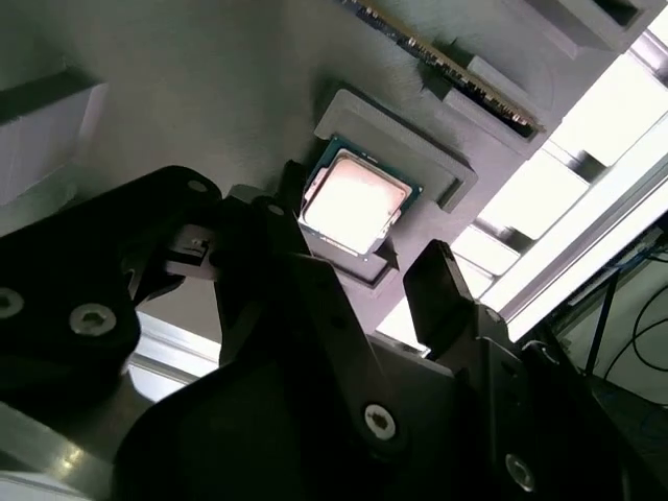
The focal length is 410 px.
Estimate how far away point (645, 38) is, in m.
0.139
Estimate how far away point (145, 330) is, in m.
0.210
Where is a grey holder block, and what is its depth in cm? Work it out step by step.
Position in the image: (351, 117)
Opposite edges: (326, 108), (468, 191)
Size in the image = √((468 - 326)² + (191 - 108)²) = 164 px
Actual size ≈ 5.8 cm
Depth = focal length · actual size / size in the image = 410 · 5.8 / 164 = 14.5 cm
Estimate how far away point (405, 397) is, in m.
0.079
